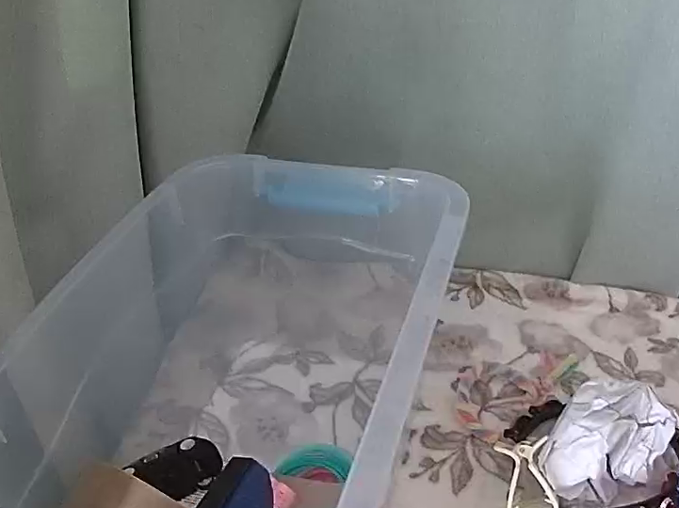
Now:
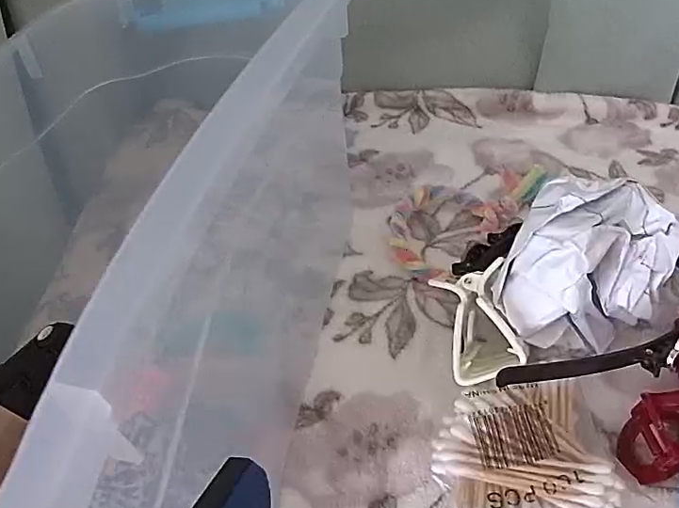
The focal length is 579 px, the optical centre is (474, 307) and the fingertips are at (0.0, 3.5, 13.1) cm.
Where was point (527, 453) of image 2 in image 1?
out of view
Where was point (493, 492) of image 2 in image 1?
out of view
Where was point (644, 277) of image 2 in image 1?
[644, 455]
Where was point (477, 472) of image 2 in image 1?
out of view
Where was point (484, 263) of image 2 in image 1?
[532, 435]
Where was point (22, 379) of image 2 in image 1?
[163, 475]
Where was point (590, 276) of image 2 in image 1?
[608, 454]
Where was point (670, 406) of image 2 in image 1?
out of view
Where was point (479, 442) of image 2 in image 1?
out of view
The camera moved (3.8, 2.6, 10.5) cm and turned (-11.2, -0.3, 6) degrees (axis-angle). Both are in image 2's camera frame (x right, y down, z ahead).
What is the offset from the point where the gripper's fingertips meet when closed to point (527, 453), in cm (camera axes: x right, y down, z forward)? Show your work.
Same point in image 1: out of view, so can't triangulate
Depth by eye: about 22.3 cm
Right of the camera: about 2.1 cm
Down from the camera: about 5.8 cm
Offset = (right, down, depth) - fingertips = (2.1, 5.8, 22.3) - (0.0, 3.5, 13.1) = (2.1, 2.3, 9.2) cm
If I closed now, would that point be between the fingertips? no
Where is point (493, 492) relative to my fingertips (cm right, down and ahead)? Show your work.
Same point in image 1: out of view, so can't triangulate
Depth by eye: about 21.4 cm
Right of the camera: about 0.7 cm
Down from the camera: about 7.1 cm
Offset = (right, down, depth) - fingertips = (0.7, 7.1, 21.4) - (0.0, 3.5, 13.1) = (0.7, 3.6, 8.3) cm
If I closed now, would that point be between the fingertips? no
